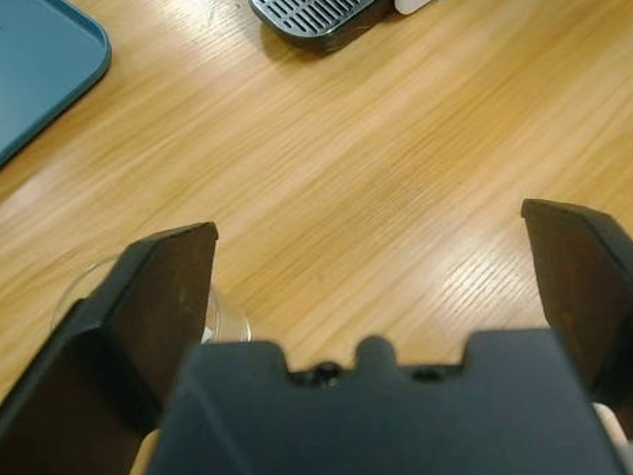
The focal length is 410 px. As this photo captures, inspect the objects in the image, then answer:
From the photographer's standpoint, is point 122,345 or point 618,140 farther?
point 618,140

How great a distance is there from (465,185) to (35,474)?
0.283 m

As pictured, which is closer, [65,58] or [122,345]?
[122,345]

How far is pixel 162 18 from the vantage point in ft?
1.146

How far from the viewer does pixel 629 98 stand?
0.311 meters

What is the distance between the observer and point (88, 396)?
79 millimetres

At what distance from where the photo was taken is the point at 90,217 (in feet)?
0.973

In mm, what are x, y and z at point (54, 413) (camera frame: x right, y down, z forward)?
(-43, 29, 71)

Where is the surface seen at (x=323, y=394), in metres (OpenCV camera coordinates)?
(0.001, 0.020, 0.053)

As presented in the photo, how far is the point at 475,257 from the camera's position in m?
0.275

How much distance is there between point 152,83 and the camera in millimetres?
330

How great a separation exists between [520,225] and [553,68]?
0.146 m

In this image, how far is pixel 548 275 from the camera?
0.106 m

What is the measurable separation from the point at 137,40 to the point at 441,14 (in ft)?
0.811

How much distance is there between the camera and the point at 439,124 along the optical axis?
31.0 cm

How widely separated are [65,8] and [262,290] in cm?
27.5

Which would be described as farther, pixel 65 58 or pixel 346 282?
pixel 65 58
